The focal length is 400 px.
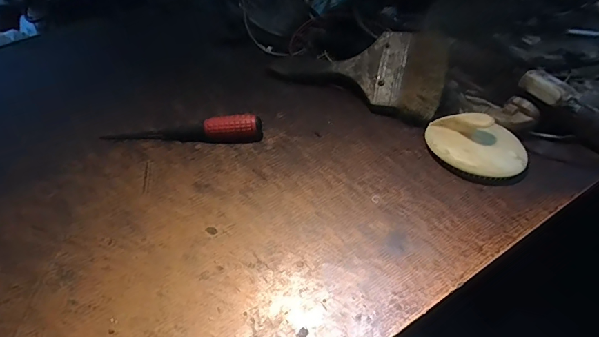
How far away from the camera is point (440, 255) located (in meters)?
0.323

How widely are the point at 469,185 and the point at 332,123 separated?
0.152m

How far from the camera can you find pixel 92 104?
0.487 meters

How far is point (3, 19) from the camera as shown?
204.5 centimetres

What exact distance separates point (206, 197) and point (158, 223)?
0.048 m

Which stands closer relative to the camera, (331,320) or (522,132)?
(331,320)

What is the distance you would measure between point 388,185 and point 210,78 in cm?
26.8

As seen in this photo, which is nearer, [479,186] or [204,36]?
[479,186]

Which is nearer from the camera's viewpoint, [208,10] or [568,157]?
[568,157]

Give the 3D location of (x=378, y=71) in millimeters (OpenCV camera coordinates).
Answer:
(89, -109, 449)

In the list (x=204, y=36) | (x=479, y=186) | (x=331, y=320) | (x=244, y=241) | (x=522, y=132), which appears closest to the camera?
(x=331, y=320)

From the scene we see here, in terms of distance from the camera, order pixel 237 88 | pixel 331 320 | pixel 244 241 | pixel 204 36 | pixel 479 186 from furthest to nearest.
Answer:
pixel 204 36 → pixel 237 88 → pixel 479 186 → pixel 244 241 → pixel 331 320

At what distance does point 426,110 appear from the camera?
41.9 cm

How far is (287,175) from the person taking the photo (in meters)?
0.385

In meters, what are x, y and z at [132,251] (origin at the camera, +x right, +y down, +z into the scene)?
(-0.138, 0.069, 0.332)

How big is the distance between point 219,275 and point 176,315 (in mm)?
42

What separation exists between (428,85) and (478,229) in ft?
0.529

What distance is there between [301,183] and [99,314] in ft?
0.641

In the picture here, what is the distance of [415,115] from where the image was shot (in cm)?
42.1

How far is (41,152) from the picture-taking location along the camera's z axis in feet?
1.348

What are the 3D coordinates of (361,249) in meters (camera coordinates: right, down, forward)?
(0.051, 0.067, 0.328)

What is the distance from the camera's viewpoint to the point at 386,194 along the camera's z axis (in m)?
0.367

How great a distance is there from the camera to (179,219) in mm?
353
